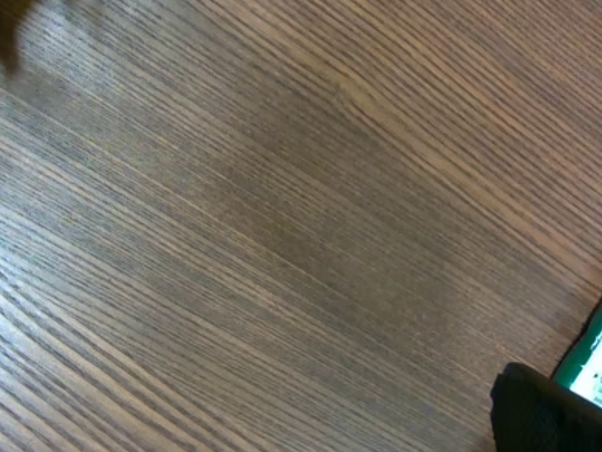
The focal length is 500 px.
Operator: Of point (x=560, y=126) and point (x=87, y=39), which is a longer way from the camera?
Robot: point (x=560, y=126)
Operator: what depth is point (x=324, y=409) at
Robot: 19.9 cm
Operator: I want to know how far point (x=324, y=409) is from point (x=463, y=61).
Robot: 14.1 cm
Operator: I'm checking: point (x=571, y=240) further than 9 cm from the camera? Answer yes or no.
Robot: yes
Operator: Determine the distance from point (x=299, y=76) to point (x=338, y=130).
Robot: 2.4 cm
Operator: If I drew a straight line from point (x=87, y=39) to point (x=571, y=240), how long would it be?
Robot: 19.6 cm
Operator: Depth to point (x=338, y=130), please.
Robot: 18.7 cm
